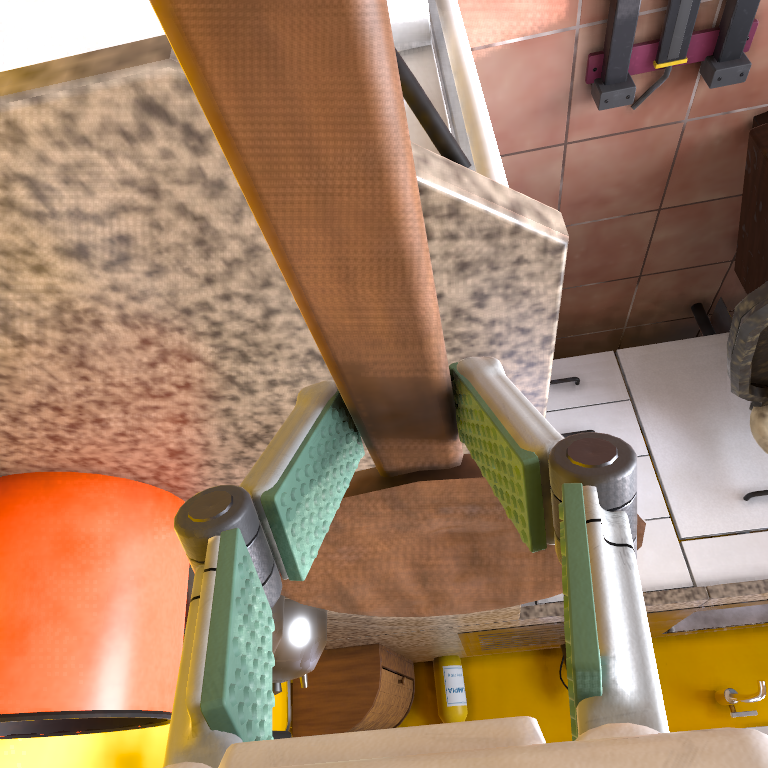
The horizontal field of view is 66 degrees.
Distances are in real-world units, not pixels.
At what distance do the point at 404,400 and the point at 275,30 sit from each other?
9.0cm

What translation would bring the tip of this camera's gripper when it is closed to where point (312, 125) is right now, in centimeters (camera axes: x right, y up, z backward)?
(-1.5, 4.7, 7.6)

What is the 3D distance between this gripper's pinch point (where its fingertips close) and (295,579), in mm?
49

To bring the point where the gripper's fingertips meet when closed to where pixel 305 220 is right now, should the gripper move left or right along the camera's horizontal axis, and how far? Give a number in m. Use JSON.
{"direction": "left", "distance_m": 0.018}

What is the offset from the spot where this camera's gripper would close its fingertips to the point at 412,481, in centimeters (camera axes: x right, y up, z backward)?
(0.3, -1.8, -1.9)

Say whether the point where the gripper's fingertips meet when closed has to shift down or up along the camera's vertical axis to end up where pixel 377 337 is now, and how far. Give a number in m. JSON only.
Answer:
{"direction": "up", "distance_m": 0.021}

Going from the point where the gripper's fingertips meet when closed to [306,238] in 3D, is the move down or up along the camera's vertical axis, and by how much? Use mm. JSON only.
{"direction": "up", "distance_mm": 36}

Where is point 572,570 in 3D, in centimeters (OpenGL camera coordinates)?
(2.8, -2.8, -8.9)

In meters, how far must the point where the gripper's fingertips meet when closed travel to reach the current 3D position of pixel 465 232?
0.20

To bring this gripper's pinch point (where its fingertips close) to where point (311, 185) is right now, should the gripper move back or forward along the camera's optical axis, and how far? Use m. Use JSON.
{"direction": "back", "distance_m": 0.068}

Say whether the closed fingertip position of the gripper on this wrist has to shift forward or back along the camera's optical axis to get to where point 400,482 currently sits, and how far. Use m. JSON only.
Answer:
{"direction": "forward", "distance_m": 0.021}

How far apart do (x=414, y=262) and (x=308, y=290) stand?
0.02 metres

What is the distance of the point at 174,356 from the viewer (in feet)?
1.34

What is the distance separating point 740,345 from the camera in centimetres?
123.4

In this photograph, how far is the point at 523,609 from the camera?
1417 mm

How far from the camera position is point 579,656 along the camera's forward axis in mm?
77

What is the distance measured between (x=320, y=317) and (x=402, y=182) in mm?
34

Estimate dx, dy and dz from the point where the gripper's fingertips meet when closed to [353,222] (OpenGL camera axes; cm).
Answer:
(-1.1, 3.8, 6.1)

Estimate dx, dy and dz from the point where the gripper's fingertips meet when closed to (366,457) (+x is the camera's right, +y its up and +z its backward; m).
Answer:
(-0.023, -0.060, -0.415)

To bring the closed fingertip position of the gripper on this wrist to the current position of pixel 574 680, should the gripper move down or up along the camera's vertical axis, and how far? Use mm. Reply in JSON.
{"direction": "down", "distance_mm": 27}
